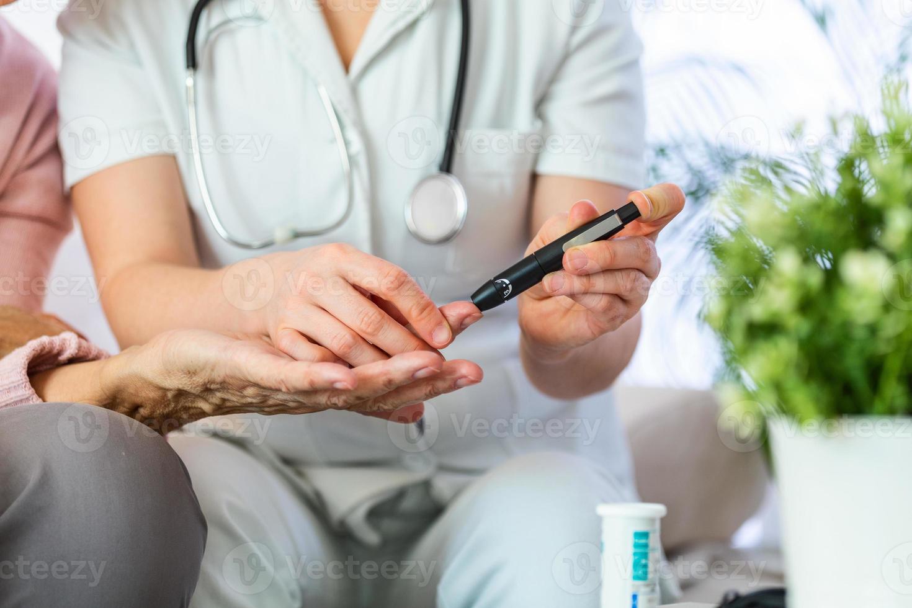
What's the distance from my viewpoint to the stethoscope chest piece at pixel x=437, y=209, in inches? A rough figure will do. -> 32
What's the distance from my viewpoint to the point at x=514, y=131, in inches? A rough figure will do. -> 33
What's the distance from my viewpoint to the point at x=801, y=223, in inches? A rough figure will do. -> 20
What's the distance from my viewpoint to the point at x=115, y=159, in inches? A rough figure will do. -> 32
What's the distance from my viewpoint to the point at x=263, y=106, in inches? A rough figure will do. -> 32
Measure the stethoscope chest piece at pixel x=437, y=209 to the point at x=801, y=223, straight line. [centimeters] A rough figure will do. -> 34
